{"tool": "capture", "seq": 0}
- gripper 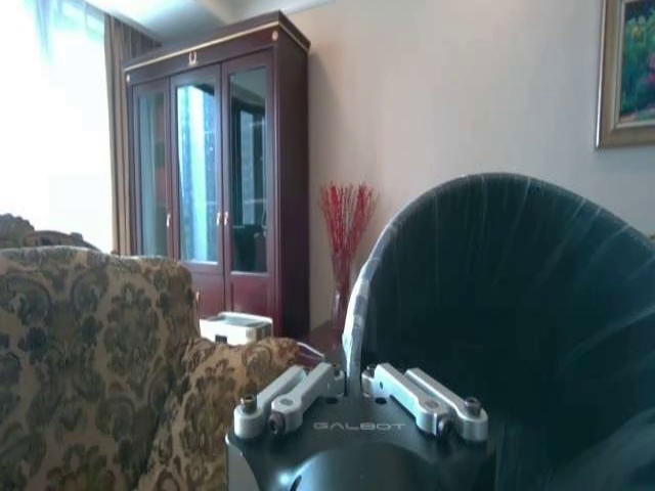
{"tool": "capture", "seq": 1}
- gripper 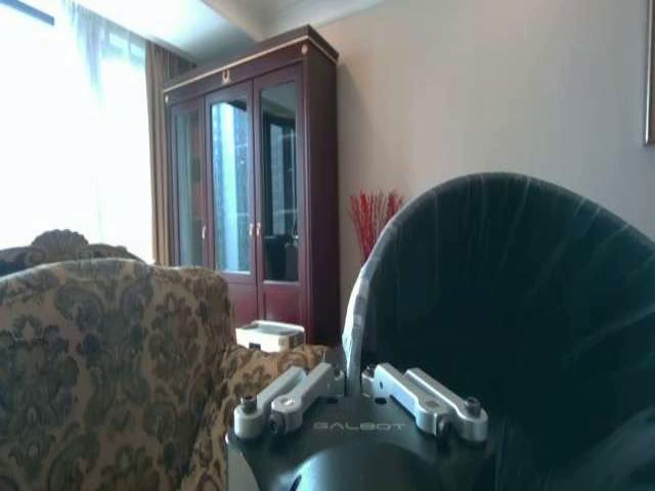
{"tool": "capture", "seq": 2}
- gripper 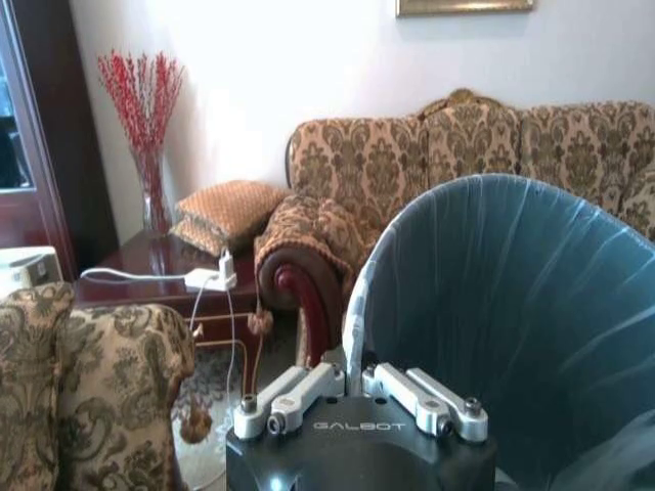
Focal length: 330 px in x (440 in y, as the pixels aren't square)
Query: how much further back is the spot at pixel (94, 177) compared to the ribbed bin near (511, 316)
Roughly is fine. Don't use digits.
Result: One hundred sixty-two centimetres.
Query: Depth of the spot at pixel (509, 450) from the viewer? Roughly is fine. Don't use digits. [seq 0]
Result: Twenty-seven centimetres.
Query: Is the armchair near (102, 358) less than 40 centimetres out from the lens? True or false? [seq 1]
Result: False.
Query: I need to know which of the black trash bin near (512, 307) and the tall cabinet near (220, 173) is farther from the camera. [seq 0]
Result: The tall cabinet.
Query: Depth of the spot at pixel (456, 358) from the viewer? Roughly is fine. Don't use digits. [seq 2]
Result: Twenty-eight centimetres.
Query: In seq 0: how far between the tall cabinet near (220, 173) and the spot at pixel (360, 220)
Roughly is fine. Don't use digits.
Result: One hundred three centimetres.
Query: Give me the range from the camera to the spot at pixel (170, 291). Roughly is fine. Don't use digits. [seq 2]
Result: One hundred thirty-seven centimetres.
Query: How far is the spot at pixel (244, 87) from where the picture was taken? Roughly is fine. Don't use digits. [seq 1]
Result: Two hundred forty-six centimetres.
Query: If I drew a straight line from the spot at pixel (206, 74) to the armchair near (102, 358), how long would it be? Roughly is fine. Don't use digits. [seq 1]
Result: Two hundred fourteen centimetres.
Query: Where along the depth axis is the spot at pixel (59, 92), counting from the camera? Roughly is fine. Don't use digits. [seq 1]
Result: Two hundred fifty centimetres.
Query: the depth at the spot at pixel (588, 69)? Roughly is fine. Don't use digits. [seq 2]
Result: Two hundred six centimetres.
